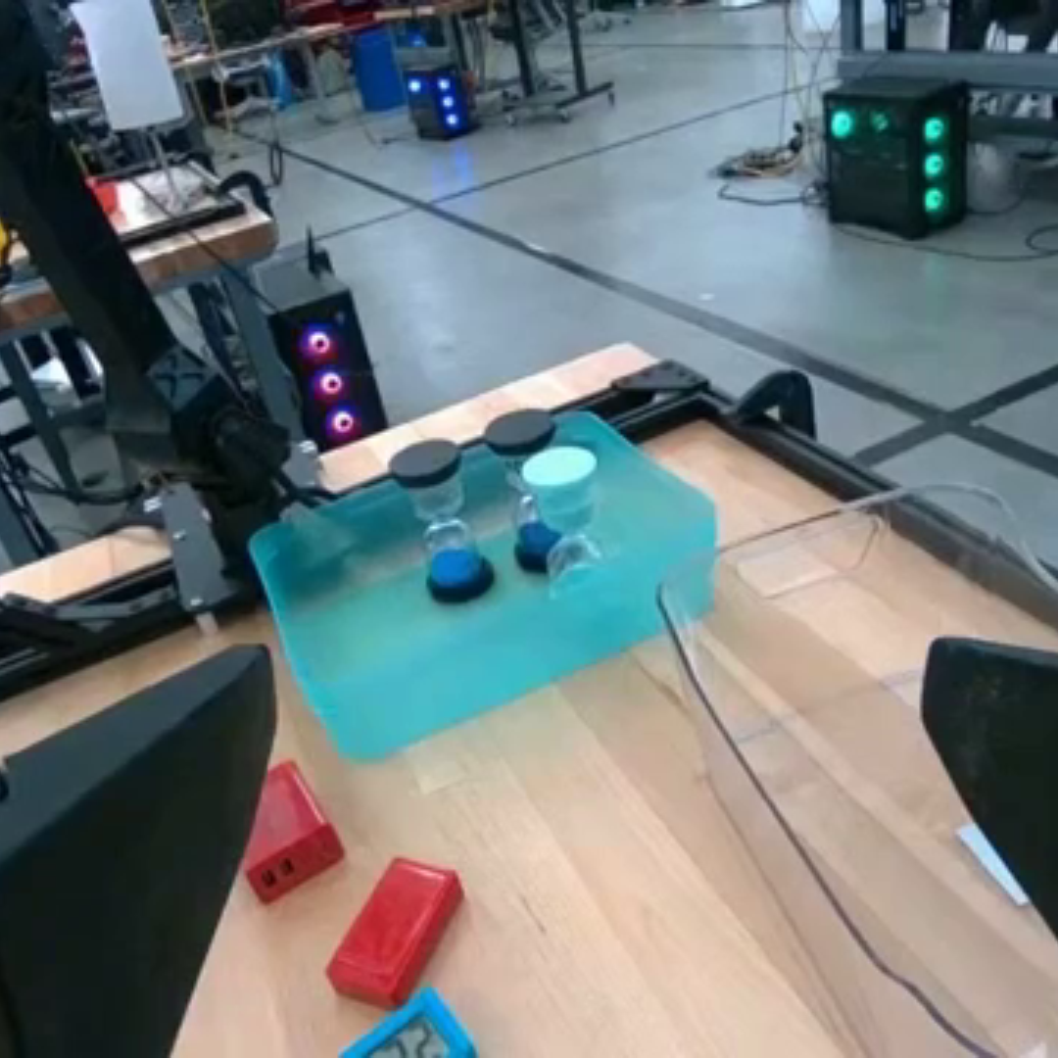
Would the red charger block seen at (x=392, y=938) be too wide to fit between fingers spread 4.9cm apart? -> No
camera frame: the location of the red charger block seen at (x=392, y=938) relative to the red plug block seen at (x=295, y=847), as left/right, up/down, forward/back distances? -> Right: 5.3cm, then down: 2.3cm, then back: 4.6cm
